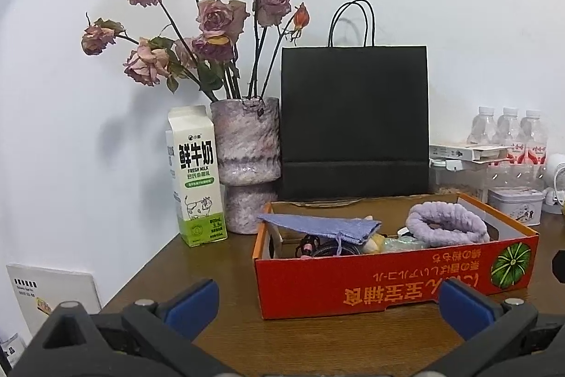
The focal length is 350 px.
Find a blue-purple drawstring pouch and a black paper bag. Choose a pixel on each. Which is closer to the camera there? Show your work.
Blue-purple drawstring pouch: pixel (322, 226), depth ≈ 43.0 cm
Black paper bag: pixel (355, 124), depth ≈ 58.0 cm
Compare the depths: 43.0 < 58.0
Closer to the camera: blue-purple drawstring pouch
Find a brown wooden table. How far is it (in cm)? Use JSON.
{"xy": [332, 346], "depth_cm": 30.5}
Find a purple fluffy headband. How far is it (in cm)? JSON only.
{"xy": [443, 223], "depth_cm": 40.4}
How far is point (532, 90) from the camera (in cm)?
67.2
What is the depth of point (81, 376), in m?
0.049
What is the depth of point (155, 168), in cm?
70.0
